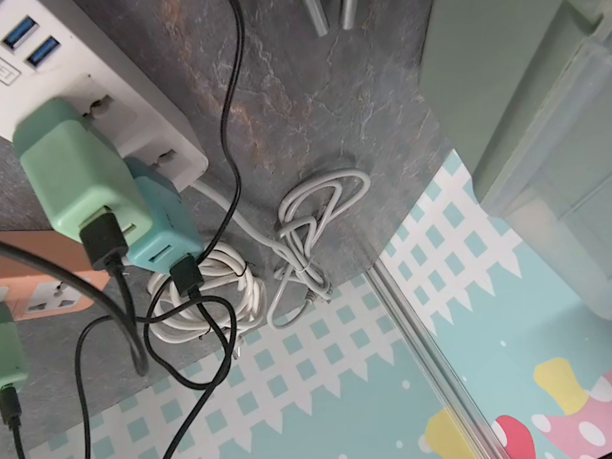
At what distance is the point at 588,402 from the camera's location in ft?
1.889

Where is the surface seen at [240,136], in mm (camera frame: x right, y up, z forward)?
(-45, 57, 296)

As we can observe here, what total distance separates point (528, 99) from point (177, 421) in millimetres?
670

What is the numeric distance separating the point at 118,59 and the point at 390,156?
1.080ft

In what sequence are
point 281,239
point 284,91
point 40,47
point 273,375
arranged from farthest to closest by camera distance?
1. point 273,375
2. point 281,239
3. point 284,91
4. point 40,47

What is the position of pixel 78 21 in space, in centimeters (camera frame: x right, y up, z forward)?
(-8.6, 7.2, 16.1)

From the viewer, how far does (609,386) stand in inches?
21.45

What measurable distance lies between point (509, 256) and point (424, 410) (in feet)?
1.076

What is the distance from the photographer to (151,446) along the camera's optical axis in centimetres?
66.7

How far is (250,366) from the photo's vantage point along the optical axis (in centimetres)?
76.3

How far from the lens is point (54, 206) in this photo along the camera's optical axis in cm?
14.4

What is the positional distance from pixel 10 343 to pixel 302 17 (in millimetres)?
234

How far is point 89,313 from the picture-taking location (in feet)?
1.188

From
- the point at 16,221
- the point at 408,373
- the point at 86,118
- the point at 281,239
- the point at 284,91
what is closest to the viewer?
the point at 86,118

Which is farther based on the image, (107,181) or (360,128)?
(360,128)

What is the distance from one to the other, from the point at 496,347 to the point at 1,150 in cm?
68.4

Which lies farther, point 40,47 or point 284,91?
point 284,91

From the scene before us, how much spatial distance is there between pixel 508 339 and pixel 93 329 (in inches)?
22.38

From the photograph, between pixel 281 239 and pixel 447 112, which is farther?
pixel 281 239

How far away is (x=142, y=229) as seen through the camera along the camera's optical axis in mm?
176

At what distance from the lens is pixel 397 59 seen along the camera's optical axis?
0.334 m

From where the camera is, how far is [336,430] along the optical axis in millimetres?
738

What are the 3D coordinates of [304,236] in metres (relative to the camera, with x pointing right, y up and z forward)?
(-0.004, -0.009, 0.483)
